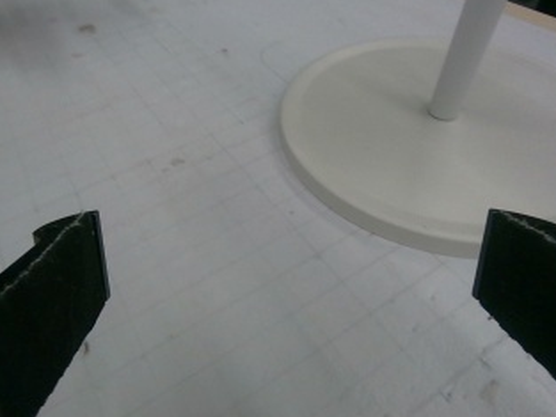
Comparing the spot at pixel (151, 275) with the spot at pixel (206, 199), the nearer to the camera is the spot at pixel (151, 275).
